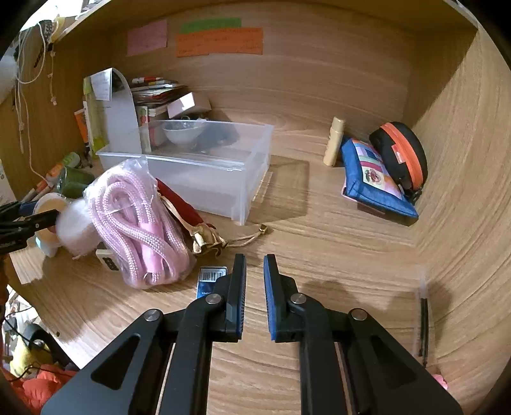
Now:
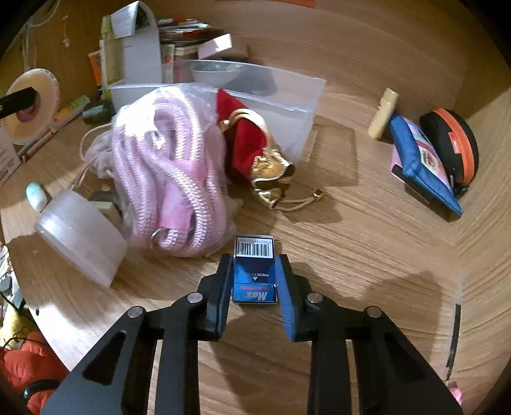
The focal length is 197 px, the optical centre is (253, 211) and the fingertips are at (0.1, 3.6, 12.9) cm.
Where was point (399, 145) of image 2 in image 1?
[346, 169]
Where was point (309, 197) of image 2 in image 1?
[256, 232]
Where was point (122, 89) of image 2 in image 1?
[103, 156]
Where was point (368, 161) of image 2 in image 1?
[319, 189]
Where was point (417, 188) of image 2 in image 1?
[367, 204]
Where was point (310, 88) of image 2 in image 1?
[261, 134]
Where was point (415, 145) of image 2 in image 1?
[358, 166]
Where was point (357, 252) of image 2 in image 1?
[300, 269]
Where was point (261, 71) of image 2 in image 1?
[220, 125]
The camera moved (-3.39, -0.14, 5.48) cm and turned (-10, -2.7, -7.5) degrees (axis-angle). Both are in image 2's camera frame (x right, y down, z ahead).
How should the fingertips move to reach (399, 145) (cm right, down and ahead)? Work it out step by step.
Match in image 1: (346, 169)
Lens distortion: too large to triangulate
Depth by eye ≈ 20.2 cm
Right of the camera ≈ 20.0 cm
Down from the camera ≈ -8.9 cm
Offset = (right, down, depth) − fingertips = (20.0, -8.9, 20.2) − (0.1, 3.6, 12.9) = (19.9, -12.5, 7.3) cm
Between the fingers? no
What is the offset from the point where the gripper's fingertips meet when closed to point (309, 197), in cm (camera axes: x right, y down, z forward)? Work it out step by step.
Match in image 1: (256, 232)
Lens distortion: small
Without the rotation = (256, 232) rotated by (10, 2.7, 7.5) degrees = (265, 198)
Shift in x = 265 − 309 = -44 px
Pixels from centre = 265 − 253 = 12 px
Depth = (focal length × move right − pixels from centre × move ahead) ÷ shift = (197 × (-3.39) − 12 × 5.48) ÷ (-44) = (-667.83 − 65.76) ÷ (-44) = -733.59 ÷ (-44) = 16.7 cm
Right of the camera ≈ 4.9 cm
Down from the camera ≈ -1.2 cm
Offset = (right, down, depth) − fingertips = (4.9, -1.2, 16.7) − (0.1, 3.6, 12.9) = (4.8, -4.8, 3.8) cm
Between the fingers? no
